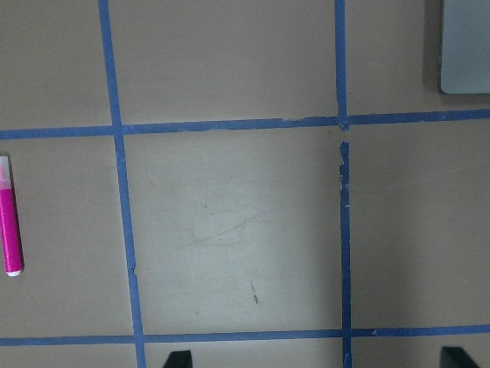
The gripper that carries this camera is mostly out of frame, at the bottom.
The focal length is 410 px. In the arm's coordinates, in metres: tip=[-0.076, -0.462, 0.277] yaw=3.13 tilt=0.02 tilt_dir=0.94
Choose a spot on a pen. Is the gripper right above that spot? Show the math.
Pen: at (9, 222)
Spot straight below the gripper: (299, 229)
Gap right in the image ≈ -0.317 m
Gap up in the image ≈ 0.013 m
Image right, in the arm's axes = (cos(yaw), sin(yaw)) = (cos(3.13), sin(3.13)) = (-1.000, 0.012)
Image up, in the arm's axes = (-sin(yaw), cos(yaw)) = (-0.012, -1.000)
Move = gap right · image right + gap up · image up = -0.317 · (-1.000, 0.012) + 0.013 · (-0.012, -1.000) = (0.317, -0.017) m
Target = tip + move = (-0.076, -0.462) + (0.317, -0.017) = (0.241, -0.479) m
Length of the move = √(0.317² + (-0.017)²) = 0.317 m
Lined up (within 0.02 m)? 0.317 ≥ 0.02, so no
